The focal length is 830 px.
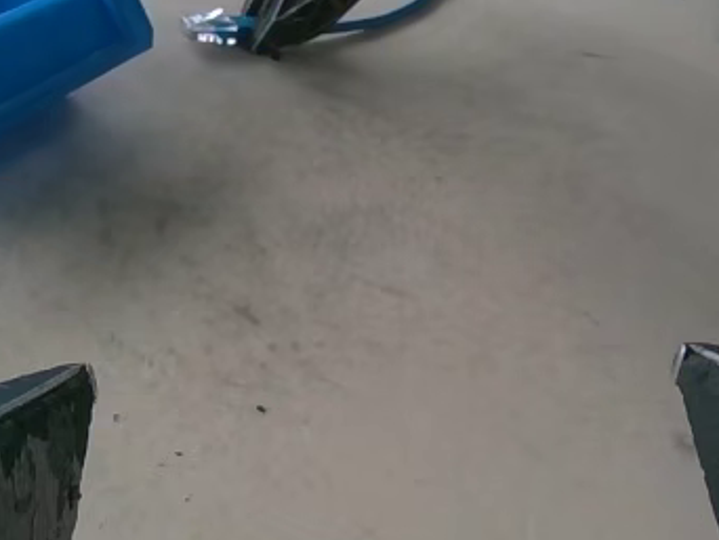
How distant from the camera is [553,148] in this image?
0.338 meters

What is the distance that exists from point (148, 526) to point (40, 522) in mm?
100

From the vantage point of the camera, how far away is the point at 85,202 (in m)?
0.248

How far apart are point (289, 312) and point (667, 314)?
0.127m

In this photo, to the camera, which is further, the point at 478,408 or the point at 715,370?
the point at 478,408

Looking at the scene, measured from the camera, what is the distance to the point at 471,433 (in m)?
0.217

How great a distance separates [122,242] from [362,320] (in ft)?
0.239

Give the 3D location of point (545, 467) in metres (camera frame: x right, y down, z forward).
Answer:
(0.048, 0.051, 0.214)

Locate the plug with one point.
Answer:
(215,30)

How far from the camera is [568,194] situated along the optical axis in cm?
31.5

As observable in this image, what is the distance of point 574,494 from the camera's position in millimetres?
210

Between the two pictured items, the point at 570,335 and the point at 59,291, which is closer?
the point at 59,291

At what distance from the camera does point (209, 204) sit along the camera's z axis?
0.261 metres

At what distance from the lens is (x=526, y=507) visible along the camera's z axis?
8.02 inches

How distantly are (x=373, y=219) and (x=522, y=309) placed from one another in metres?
0.056

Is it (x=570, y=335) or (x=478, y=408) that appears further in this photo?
(x=570, y=335)

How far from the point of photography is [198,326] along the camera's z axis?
222 mm

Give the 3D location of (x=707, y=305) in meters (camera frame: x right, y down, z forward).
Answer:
(0.117, 0.012, 0.285)
